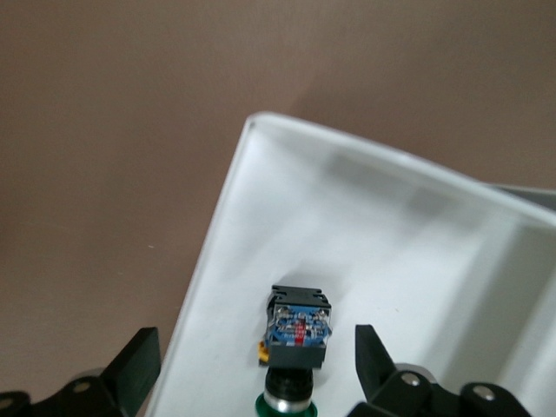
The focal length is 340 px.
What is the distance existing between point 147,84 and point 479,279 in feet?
0.981

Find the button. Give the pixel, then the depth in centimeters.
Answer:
(296, 344), 22.0 centimeters

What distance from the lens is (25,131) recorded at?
0.258 metres

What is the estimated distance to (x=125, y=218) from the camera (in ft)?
0.905

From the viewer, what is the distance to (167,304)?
0.290 metres

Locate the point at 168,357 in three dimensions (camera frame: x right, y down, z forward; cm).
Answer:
(-9.3, 12.3, 27.9)

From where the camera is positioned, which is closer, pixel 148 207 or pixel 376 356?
pixel 376 356

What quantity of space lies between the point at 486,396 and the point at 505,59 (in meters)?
0.294

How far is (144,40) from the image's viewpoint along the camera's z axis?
25.5 centimetres

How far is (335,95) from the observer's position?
0.276 m

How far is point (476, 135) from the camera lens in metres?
0.293

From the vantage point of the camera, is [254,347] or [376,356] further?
[254,347]

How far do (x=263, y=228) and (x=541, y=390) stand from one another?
0.230m

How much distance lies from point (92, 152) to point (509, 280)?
33.6 cm

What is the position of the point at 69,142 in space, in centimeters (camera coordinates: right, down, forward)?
(-16.5, -5.3, 26.2)

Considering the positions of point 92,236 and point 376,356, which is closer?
point 376,356

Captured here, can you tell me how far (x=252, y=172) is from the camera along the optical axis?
0.257 m

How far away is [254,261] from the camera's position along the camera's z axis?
26.6cm
